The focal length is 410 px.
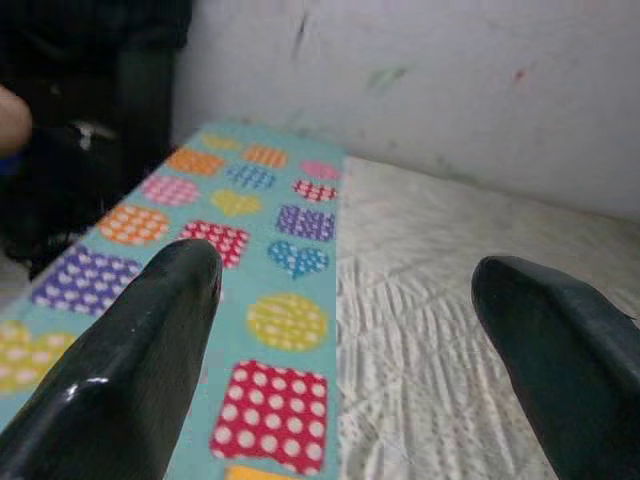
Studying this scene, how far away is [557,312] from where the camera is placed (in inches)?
2.85

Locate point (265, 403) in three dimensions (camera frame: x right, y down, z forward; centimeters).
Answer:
(-7.3, 20.7, 50.8)

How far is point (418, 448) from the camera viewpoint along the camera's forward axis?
0.502 metres

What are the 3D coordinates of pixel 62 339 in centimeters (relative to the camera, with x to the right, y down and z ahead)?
(-33.6, 13.0, 52.2)

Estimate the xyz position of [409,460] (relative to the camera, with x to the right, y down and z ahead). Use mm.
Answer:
(103, 266, 486)

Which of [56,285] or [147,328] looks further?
[56,285]

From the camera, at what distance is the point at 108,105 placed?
103.2 centimetres

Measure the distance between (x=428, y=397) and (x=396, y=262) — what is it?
34.4 cm

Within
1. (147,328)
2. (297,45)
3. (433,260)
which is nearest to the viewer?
(147,328)

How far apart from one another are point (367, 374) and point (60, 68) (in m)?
0.992

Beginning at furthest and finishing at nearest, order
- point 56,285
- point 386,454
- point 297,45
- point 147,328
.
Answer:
point 297,45 → point 56,285 → point 386,454 → point 147,328

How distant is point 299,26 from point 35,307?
107.1cm

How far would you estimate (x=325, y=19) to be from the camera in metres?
1.241

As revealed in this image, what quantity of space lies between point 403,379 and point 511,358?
54.1cm

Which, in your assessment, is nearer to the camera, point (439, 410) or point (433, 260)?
point (439, 410)

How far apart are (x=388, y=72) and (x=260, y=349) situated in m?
1.046

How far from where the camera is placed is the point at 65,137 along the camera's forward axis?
3.493 feet

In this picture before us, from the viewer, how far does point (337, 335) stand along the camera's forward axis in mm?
640

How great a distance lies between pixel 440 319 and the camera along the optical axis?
73.5 centimetres

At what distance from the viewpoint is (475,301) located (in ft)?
0.347

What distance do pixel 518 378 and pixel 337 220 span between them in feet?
2.911

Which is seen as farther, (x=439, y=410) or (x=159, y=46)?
(x=159, y=46)

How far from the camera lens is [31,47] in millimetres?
932
